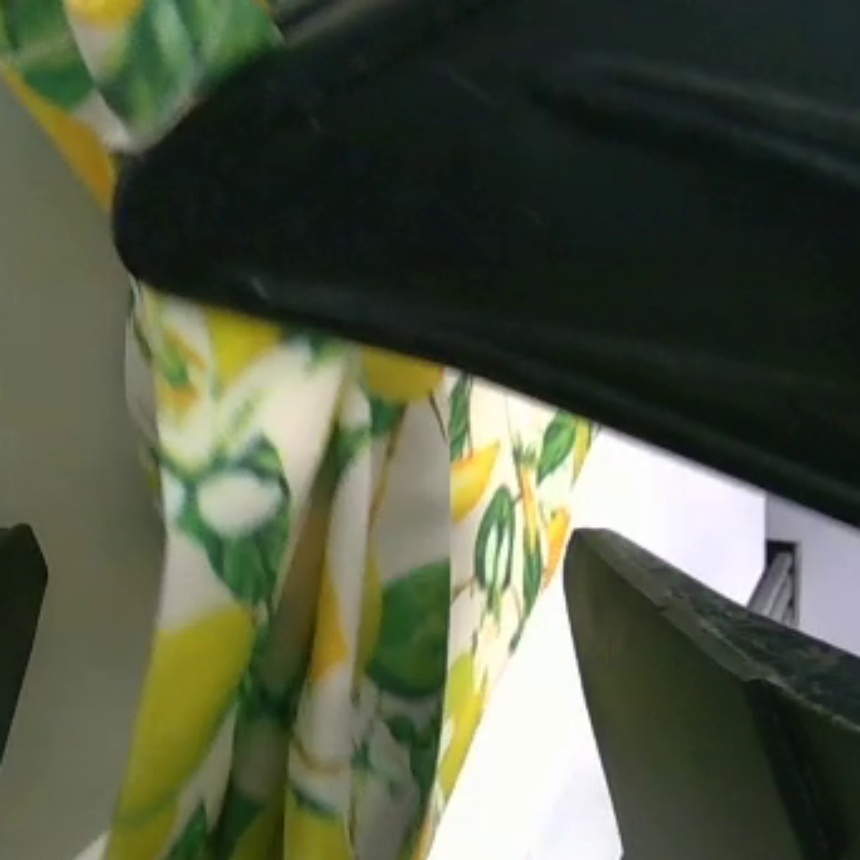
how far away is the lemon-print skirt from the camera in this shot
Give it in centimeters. 11.8
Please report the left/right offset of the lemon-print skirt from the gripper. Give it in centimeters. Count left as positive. -0.6
